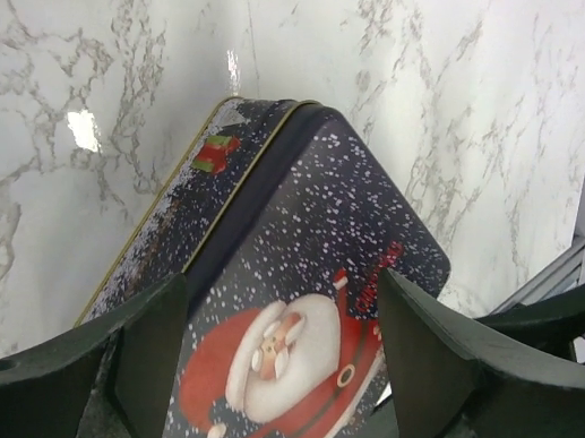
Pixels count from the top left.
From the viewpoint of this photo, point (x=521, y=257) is 0.526m away.
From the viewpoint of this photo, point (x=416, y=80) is 0.316m away.
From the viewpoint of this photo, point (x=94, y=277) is 0.201m away.
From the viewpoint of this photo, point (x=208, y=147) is 0.203m away.
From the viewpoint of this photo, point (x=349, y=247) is 0.206m away.
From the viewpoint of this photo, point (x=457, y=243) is 0.414m away.
